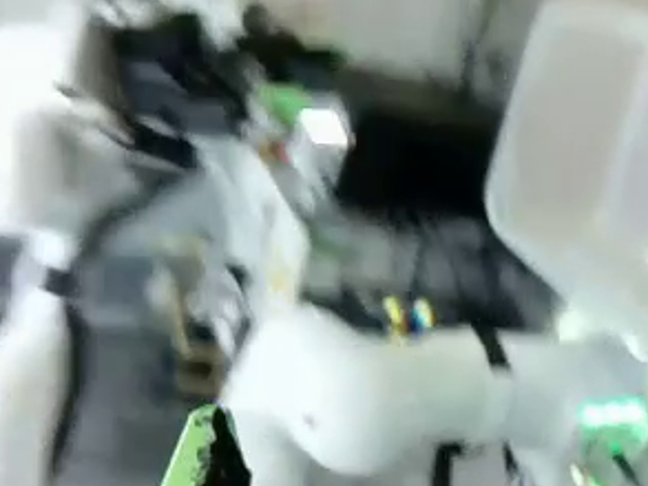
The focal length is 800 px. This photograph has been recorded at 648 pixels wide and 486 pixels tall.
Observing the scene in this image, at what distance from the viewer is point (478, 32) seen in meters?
2.358

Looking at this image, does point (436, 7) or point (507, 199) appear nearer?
point (507, 199)

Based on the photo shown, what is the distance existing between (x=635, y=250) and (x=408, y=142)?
3.970ft

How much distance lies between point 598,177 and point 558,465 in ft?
1.011

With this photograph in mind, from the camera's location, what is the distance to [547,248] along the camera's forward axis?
75.3cm

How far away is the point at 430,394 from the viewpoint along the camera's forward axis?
0.712m

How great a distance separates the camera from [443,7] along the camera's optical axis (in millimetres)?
2303

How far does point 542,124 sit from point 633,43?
11.8cm

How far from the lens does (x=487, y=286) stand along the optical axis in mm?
2495

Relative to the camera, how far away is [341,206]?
186.9cm

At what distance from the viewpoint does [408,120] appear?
1.809 m

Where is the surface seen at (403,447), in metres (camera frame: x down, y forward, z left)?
(0.182, 0.694, -0.068)

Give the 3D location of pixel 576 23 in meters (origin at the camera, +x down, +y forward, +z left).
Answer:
(-0.187, 0.636, -0.210)

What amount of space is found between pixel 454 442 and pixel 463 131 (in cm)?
120.5

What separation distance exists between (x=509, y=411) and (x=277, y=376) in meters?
0.228

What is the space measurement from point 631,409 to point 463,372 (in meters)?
0.199

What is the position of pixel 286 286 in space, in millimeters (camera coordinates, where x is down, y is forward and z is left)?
(96, 1788, 85)

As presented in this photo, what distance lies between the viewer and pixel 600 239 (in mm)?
697

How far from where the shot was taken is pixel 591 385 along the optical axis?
78.0 centimetres
